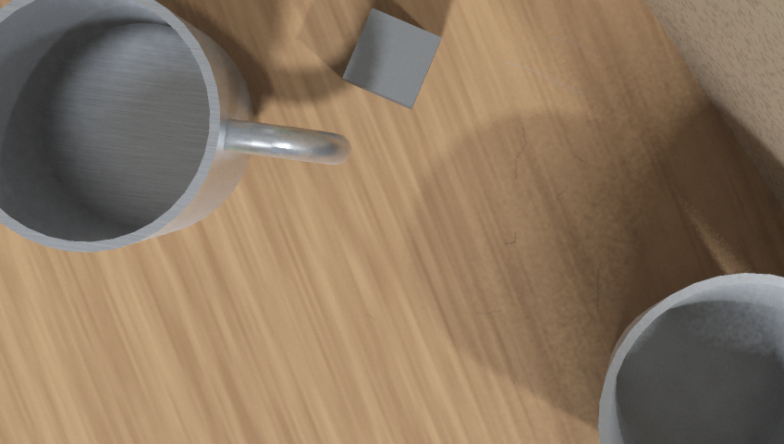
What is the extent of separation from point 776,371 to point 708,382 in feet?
0.08

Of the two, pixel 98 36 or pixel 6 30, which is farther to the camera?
pixel 98 36

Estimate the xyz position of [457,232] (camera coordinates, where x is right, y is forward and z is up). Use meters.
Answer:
(0.023, 0.585, -0.004)

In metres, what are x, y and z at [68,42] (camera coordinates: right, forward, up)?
(-0.110, 0.562, 0.061)

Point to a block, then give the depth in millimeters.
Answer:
(391, 58), 557 millimeters

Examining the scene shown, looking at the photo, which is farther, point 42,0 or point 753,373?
point 753,373

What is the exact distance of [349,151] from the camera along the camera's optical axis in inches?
20.36

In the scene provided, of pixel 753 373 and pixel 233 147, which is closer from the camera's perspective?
pixel 233 147

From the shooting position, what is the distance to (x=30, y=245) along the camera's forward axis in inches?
23.06

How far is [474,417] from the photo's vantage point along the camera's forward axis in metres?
0.59

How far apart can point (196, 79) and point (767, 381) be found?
22.9 centimetres

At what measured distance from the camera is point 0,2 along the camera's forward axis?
0.58m

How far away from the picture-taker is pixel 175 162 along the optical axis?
1.904ft

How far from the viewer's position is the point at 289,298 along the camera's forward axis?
0.59 m

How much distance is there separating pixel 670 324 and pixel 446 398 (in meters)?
0.08

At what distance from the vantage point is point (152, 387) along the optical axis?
58.7 cm

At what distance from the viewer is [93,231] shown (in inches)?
20.67

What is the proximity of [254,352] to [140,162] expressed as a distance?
0.08 meters
